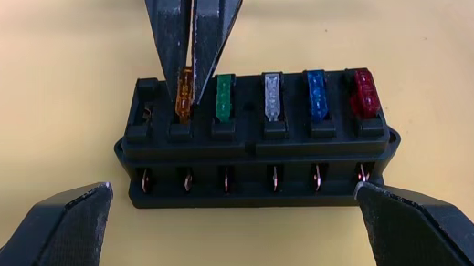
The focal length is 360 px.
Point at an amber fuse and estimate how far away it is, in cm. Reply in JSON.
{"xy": [184, 105], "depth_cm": 12.2}
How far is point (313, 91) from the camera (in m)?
0.123
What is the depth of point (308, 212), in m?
0.134
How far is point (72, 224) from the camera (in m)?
0.074
